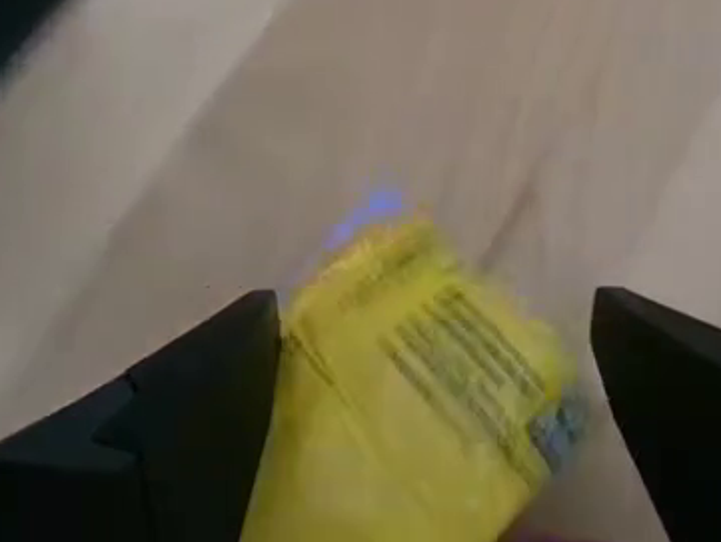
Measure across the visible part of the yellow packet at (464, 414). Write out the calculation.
Real size ≈ 4.9 cm
Edges: (278, 378), (578, 436)
Size in the image = √((578 - 278)² + (436 - 378)²) = 306 px
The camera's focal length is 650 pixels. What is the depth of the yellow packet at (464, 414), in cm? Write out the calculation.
Distance from the camera = focal length · real size / size in the image = 650 · 4.9 / 306 = 10.4 cm
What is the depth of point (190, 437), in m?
0.067
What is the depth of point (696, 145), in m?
0.139
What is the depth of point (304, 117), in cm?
14.4
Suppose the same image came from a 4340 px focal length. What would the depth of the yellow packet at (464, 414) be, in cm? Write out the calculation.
Distance from the camera = focal length · real size / size in the image = 4340 · 4.9 / 306 = 69.5 cm
